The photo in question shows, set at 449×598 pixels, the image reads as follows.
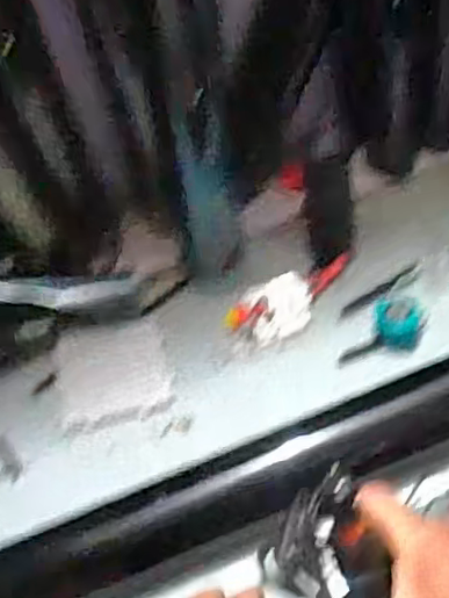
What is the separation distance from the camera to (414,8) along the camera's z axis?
1056 millimetres

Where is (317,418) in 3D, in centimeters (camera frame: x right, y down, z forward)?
(12.9, 16.7, 101.5)

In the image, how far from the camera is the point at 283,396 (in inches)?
40.57

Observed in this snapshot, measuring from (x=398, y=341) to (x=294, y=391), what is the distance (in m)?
0.164

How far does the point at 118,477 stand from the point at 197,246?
0.347m

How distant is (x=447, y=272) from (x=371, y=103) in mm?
269

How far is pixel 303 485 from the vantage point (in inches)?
39.32

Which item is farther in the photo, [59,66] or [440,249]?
[440,249]

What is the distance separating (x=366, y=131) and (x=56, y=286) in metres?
0.500

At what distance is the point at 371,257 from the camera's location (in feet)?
3.639

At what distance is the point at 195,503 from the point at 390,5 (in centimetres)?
71.8

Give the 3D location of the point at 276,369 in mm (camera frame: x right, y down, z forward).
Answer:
(74, 102, 1050)

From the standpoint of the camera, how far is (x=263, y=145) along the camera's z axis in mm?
1098

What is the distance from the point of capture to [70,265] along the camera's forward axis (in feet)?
3.574

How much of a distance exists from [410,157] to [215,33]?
0.392 m

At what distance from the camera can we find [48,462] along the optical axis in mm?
1013

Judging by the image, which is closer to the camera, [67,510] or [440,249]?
[67,510]

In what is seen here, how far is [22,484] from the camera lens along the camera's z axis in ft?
3.281

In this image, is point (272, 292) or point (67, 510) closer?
point (67, 510)

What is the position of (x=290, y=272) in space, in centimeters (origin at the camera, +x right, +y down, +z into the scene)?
(9.9, -3.6, 110.4)

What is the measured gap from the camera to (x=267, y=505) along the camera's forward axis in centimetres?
99.5
